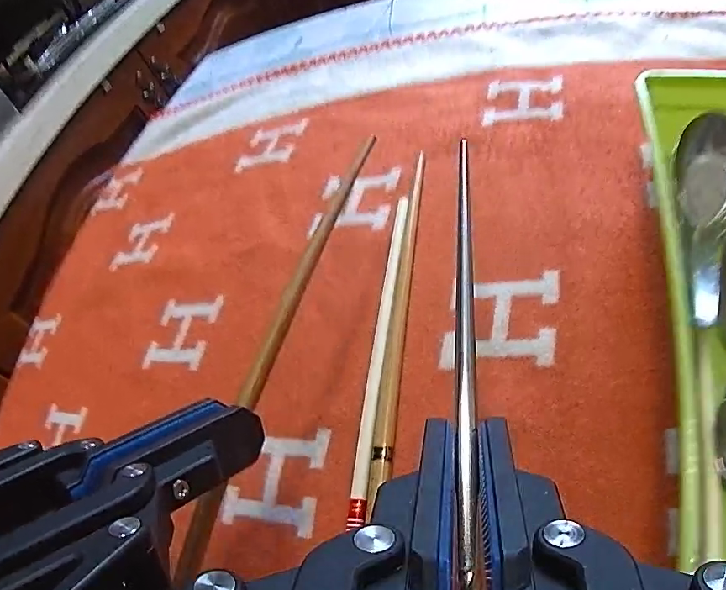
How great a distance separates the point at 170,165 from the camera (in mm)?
406

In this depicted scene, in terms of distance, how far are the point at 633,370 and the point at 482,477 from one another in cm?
10.4

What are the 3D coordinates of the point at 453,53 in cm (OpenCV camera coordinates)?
(5.9, -17.4, 33.7)

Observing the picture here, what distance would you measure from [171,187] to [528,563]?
0.378 metres

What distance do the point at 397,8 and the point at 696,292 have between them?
1.311 ft

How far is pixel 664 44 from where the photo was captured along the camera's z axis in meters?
0.265

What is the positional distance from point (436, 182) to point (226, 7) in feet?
2.191

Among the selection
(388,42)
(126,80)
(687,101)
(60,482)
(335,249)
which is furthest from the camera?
(126,80)

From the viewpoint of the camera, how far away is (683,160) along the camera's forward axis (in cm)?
18.4

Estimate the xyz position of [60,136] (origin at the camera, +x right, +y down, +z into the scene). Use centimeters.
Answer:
(-33.9, -17.0, 47.6)

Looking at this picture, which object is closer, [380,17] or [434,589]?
[434,589]

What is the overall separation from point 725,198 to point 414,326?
0.146 metres

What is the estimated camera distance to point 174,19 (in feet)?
2.018

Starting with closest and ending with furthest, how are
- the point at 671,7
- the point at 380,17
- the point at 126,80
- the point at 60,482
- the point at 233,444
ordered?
the point at 60,482 < the point at 233,444 < the point at 671,7 < the point at 380,17 < the point at 126,80

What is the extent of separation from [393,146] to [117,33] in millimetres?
455

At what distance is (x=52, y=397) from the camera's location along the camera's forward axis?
30.3cm

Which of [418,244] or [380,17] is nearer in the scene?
[418,244]

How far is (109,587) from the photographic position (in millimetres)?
69

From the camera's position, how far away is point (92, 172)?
53.0 centimetres

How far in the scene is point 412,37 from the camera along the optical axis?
14.70 inches

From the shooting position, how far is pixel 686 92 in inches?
7.22

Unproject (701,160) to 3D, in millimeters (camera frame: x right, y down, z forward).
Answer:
(142, -60, 180)

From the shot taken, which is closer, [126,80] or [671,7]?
[671,7]
